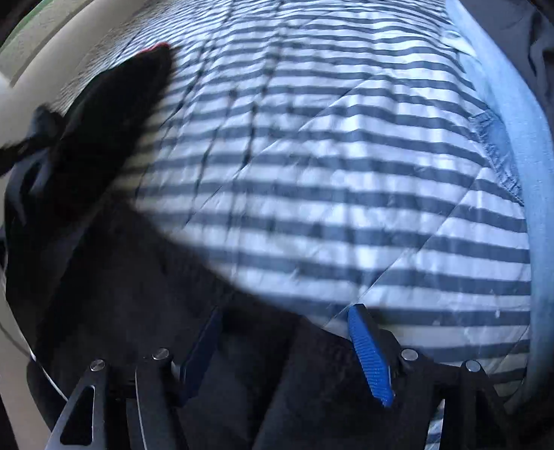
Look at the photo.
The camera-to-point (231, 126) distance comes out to one hundred fifty-nine millimetres.
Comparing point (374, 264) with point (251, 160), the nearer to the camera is point (374, 264).
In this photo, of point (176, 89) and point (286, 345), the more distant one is point (176, 89).
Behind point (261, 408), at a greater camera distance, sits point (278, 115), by fifty-five millimetres.
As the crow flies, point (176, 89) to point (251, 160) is one hundred forty-five millimetres.
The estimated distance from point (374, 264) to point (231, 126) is one hundred thirty-five millimetres.
